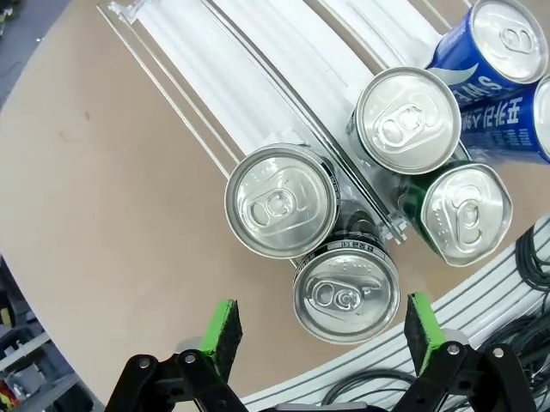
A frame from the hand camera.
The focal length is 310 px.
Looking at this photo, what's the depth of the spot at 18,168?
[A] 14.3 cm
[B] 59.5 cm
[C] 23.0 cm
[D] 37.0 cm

D

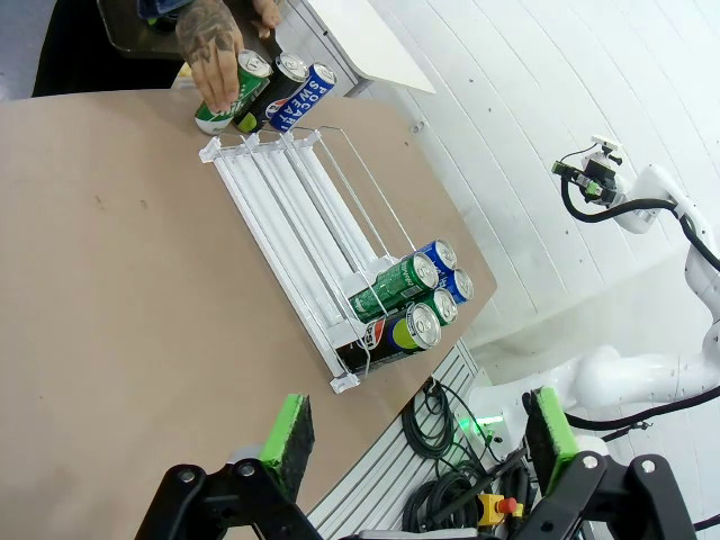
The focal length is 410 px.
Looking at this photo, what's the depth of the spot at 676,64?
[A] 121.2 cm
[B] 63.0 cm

A

